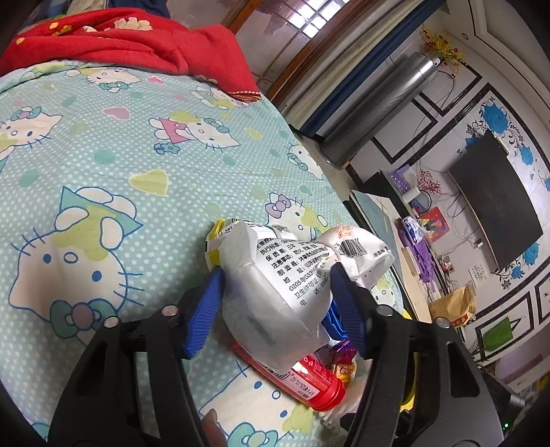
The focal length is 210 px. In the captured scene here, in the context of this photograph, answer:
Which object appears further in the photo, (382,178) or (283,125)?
(382,178)

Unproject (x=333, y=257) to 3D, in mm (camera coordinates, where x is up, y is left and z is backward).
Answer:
(-23, -36, -127)

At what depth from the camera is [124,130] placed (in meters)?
0.167

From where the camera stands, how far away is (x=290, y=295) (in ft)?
0.311

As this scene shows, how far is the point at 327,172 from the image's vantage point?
2.111 metres

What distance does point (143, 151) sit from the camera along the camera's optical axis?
172mm

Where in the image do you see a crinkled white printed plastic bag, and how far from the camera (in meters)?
(275,292), 0.093 meters

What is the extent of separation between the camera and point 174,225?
6.07 inches

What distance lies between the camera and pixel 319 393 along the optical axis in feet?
0.364

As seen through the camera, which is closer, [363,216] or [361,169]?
[363,216]

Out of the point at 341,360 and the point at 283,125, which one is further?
the point at 283,125

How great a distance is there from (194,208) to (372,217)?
888mm

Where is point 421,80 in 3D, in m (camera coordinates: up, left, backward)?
(1.490, -1.587, -1.495)

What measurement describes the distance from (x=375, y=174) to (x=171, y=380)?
2.195m

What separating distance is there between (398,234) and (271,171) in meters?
1.031

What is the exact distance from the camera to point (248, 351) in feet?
0.329

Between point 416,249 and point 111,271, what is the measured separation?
4.260 ft

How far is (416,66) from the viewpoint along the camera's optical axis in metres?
1.416
